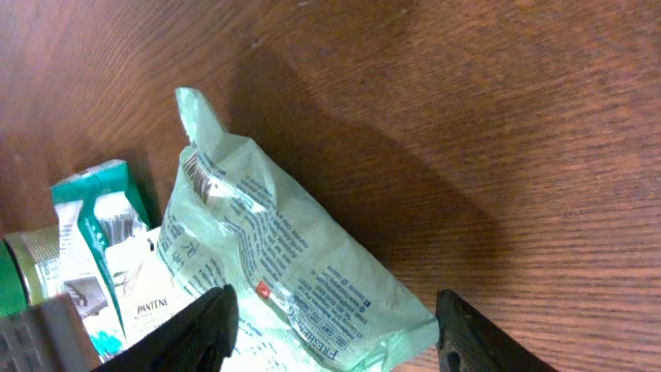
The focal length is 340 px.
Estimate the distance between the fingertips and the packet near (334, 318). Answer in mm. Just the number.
8

